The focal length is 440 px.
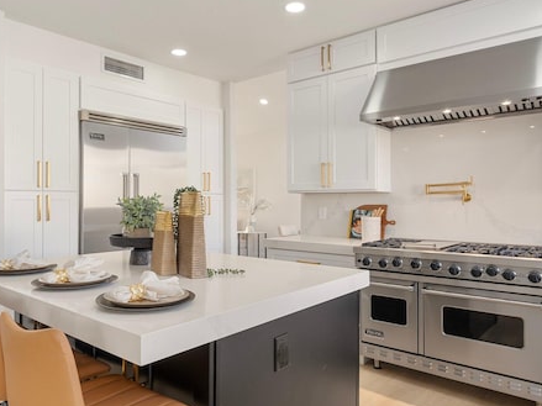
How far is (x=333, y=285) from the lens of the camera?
1.73 m

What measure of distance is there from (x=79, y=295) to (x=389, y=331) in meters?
2.39

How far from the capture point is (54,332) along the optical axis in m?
1.01

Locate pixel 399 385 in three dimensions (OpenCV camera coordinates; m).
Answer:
(0.89, 1.27, 3.12)

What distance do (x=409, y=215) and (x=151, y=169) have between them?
2512 millimetres

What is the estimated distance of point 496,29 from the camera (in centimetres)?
315

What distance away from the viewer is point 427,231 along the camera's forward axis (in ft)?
12.4

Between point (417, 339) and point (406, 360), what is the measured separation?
0.18m

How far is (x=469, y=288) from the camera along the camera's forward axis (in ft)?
9.50

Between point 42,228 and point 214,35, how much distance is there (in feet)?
7.26

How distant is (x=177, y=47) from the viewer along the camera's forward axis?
4.10m

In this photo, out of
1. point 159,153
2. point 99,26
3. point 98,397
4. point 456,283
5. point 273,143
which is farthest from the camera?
point 273,143

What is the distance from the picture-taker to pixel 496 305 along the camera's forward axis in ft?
9.18

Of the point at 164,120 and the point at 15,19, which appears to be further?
the point at 164,120

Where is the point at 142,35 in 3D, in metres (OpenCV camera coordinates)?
(-1.13, -1.47, 3.79)

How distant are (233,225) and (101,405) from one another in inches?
161

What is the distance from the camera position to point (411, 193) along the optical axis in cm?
386

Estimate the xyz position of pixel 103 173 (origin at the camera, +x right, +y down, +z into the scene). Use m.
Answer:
(-1.57, -0.28, 3.99)

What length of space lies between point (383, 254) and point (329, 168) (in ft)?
3.43

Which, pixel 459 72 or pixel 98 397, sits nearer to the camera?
pixel 98 397

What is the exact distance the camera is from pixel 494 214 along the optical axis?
3447 mm

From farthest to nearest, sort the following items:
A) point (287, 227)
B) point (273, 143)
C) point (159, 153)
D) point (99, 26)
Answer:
point (273, 143)
point (287, 227)
point (159, 153)
point (99, 26)
